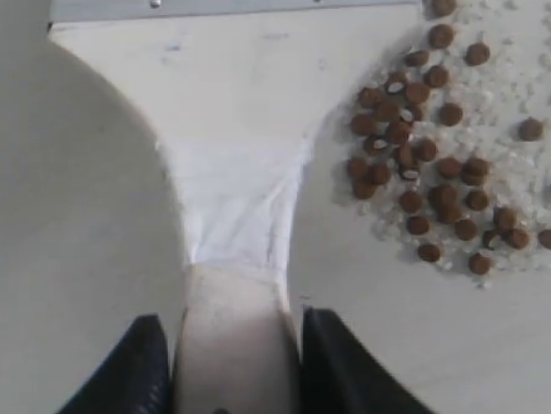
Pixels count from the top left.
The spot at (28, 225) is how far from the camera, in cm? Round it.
22 centimeters
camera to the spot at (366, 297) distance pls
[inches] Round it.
9 inches
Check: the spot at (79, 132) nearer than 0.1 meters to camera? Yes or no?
no
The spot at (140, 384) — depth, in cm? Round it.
9 centimeters
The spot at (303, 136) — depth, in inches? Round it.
5 inches
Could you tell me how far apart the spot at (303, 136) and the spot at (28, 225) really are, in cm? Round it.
14 centimeters
